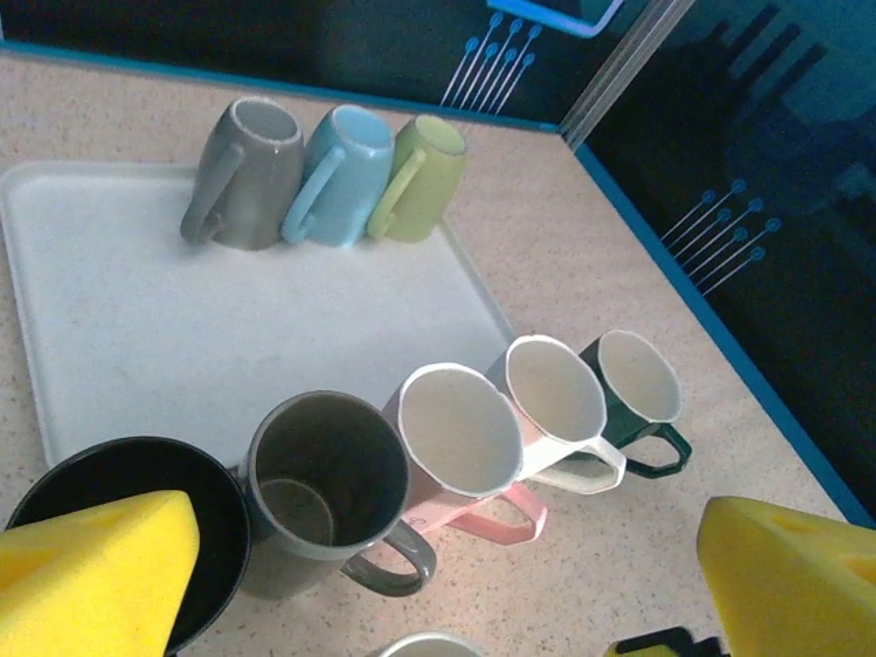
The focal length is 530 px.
Q1. Suppose the black mug seen at (125, 479) gets packed so it sits right over the light-blue mug seen at (336, 170). In the photo, does the black mug seen at (125, 479) move right or left?
A) right B) left
A1. A

Q2. Leaving out the nearer of the grey mug seen at (248, 170) and the black mug seen at (125, 479) to the camera, is the grey mug seen at (248, 170) the one left?
A) no B) yes
A2. B

Q3. Within the frame, could more equal-width items be lined up side by side to the right of the black mug seen at (125, 479) than to its left?
A) no B) yes
A3. B

Q4. Does a band rising from the image's bottom edge touch the light-blue mug seen at (336, 170) before it touches the black mug seen at (125, 479)?
A) no B) yes
A4. A

Q5. Sorting objects by depth in ascending order, with depth measured from the camera, which comes last, the black mug seen at (125, 479) or the green mug seen at (418, 179)?
A) the green mug B) the black mug
A5. A

Q6. To get the grey mug seen at (248, 170) farther from the gripper, should someone slide it right or left in the camera image?
A) right B) left
A6. B

